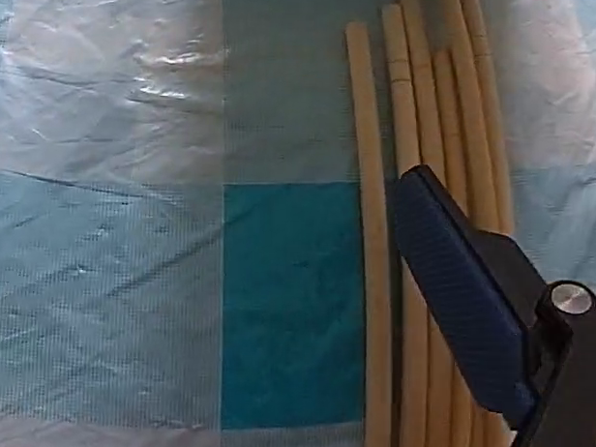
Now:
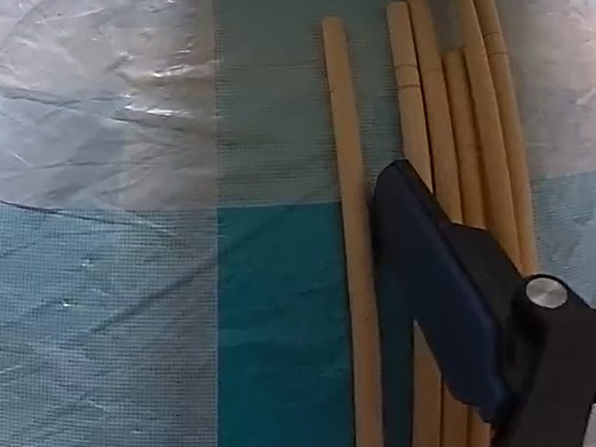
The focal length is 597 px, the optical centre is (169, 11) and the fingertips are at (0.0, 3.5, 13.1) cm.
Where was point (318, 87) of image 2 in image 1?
[317, 78]
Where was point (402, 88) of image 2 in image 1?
[394, 81]
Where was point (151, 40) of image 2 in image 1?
[164, 29]
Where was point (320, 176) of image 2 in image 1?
[317, 158]
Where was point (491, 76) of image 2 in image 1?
[477, 76]
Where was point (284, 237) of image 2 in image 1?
[283, 212]
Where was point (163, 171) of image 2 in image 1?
[173, 149]
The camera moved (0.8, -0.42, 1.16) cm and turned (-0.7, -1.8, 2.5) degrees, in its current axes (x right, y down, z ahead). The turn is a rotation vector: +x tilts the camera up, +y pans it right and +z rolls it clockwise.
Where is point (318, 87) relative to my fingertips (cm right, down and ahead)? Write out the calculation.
Same point in image 1: (317, 78)
Lens distortion: small
With the camera's turn undone = (317, 78) rotated by (0.7, 1.8, -2.5) degrees = (340, 64)
Shift in y = 64 - 87 = -23 px
Pixels from centre = 64 - 11 = 53 px
Depth = (focal length * move down - pixels from centre * move ahead) / shift = (597 * (-0.42) - 53 * 1.16) / (-23) = (-250.74 - 61.48) / (-23) = -312.22 / (-23) = 13.6 cm
Right of the camera = (x - centre x) * depth / focal length = (318 - 169) * 13.6 / 597 = 3.4 cm
Down from the camera = (y - centre y) * depth / focal length = (87 - 11) * 13.6 / 597 = 1.7 cm
From the fingertips = (right, down, depth) - fingertips = (3.4, 1.7, 13.6) - (0.0, 3.5, 13.1) = (3.4, -1.8, 0.5) cm
Between the fingers? maybe
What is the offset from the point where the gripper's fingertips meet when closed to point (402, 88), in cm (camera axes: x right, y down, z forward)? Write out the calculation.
Same point in image 1: (394, 81)
Lens distortion: noticeable, but triangulation still works here
With the camera's turn undone = (394, 81) rotated by (0.7, 1.8, -2.5) degrees = (418, 64)
Shift in y = 64 - 88 = -24 px
Pixels from centre = 64 - 11 = 53 px
Depth = (focal length * move down - pixels from centre * move ahead) / shift = (597 * (-0.42) - 53 * 1.16) / (-24) = (-250.74 - 61.48) / (-24) = -312.22 / (-24) = 13.0 cm
Right of the camera ≈ 5.4 cm
Down from the camera ≈ 1.8 cm
From the fingertips = (right, down, depth) - fingertips = (5.4, 1.8, 13.0) - (0.0, 3.5, 13.1) = (5.4, -1.7, -0.1) cm
Between the fingers? no
